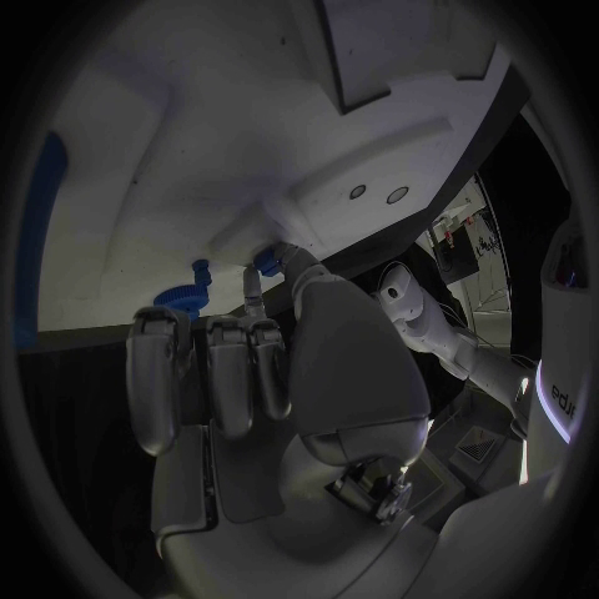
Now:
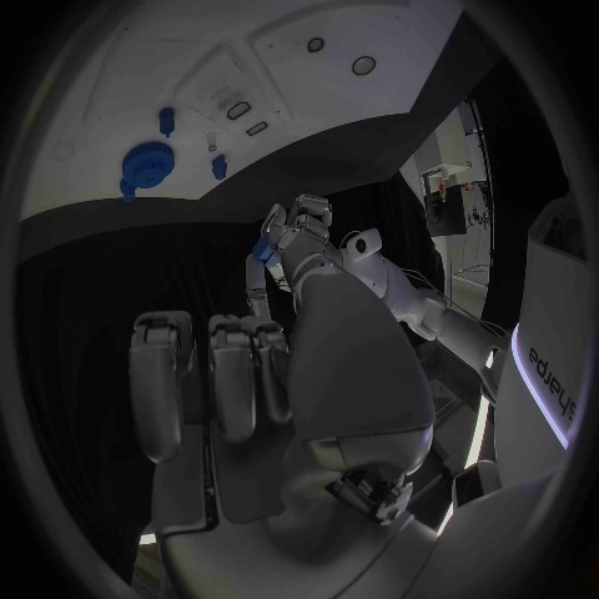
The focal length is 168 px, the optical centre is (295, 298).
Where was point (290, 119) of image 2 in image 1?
[321, 247]
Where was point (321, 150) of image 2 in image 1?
[345, 257]
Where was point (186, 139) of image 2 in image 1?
[220, 279]
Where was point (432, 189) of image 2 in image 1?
[438, 238]
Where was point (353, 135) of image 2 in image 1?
[375, 239]
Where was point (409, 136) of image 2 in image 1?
[424, 220]
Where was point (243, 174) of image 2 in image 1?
[272, 290]
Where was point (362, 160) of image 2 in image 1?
[380, 251]
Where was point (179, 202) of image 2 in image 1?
[208, 317]
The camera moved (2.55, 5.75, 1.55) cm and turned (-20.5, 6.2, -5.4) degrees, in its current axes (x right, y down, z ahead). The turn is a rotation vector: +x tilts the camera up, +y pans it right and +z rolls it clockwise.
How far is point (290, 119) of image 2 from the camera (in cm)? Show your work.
Match in image 1: (321, 247)
Lens distortion: too large to triangulate
Depth by eye ≈ 15.7 cm
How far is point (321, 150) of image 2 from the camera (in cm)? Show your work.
Match in image 1: (345, 257)
Lens distortion: too large to triangulate
Depth by eye ≈ 25.6 cm
